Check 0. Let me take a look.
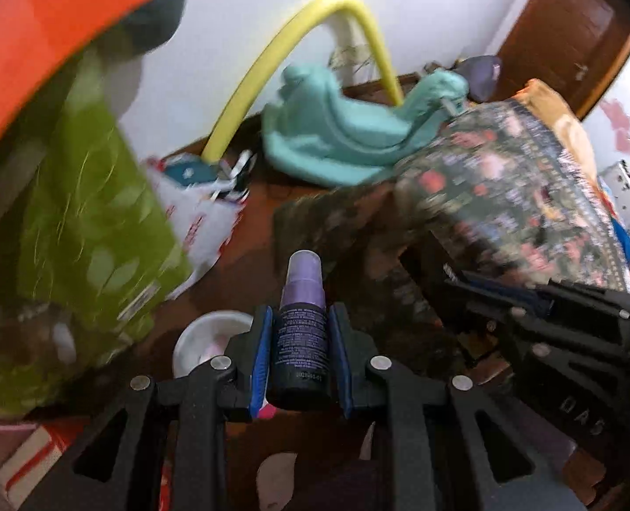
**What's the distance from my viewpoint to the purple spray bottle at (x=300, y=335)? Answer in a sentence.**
The depth is 106 millimeters.

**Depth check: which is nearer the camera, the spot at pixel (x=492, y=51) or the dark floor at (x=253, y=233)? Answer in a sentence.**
I'd say the dark floor at (x=253, y=233).

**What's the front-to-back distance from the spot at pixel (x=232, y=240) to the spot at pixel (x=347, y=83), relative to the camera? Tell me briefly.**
Estimated 275 millimeters.

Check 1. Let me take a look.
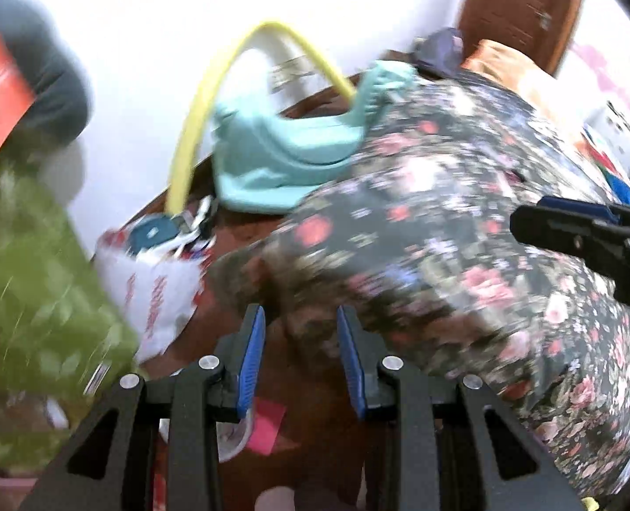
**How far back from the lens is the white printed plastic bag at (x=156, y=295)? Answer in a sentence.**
The camera is 510 millimeters from the white printed plastic bag at (x=156, y=295).

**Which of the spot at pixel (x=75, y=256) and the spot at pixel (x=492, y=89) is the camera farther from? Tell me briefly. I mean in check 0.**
Probably the spot at pixel (x=492, y=89).

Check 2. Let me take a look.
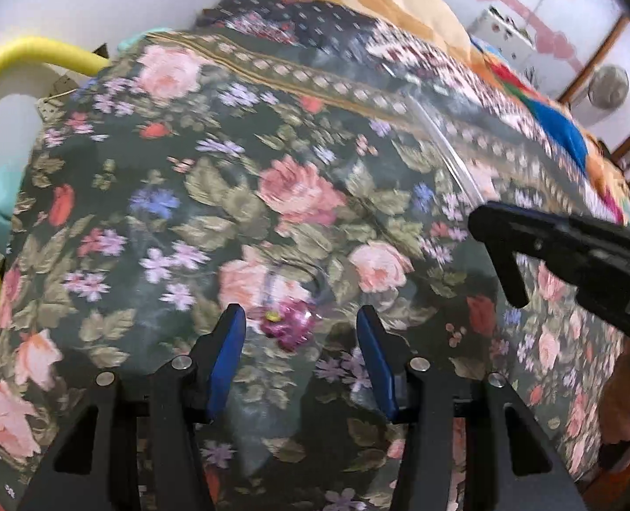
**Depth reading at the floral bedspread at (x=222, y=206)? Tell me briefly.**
127 millimeters.

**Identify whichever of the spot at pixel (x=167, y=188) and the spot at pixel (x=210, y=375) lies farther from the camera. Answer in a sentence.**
The farther one is the spot at pixel (x=167, y=188).

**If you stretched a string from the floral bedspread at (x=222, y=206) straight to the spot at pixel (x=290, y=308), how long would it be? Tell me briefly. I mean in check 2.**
Just about 61 millimeters.

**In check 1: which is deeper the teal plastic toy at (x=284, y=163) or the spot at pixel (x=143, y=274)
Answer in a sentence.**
The teal plastic toy at (x=284, y=163) sits farther back.

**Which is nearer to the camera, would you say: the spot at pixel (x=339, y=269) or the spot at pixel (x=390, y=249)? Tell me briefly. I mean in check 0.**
The spot at pixel (x=390, y=249), I think.

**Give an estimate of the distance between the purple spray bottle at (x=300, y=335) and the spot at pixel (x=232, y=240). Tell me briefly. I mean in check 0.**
635 millimeters or so.

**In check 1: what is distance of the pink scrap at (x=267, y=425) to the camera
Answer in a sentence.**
Its depth is about 536 millimeters.

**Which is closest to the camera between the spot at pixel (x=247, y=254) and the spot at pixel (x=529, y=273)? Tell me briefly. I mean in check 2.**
The spot at pixel (x=247, y=254).

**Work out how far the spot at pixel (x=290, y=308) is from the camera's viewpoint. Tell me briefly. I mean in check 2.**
Close to 132 millimeters.

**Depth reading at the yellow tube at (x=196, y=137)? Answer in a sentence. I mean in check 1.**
The yellow tube at (x=196, y=137) sits about 654 millimeters away.

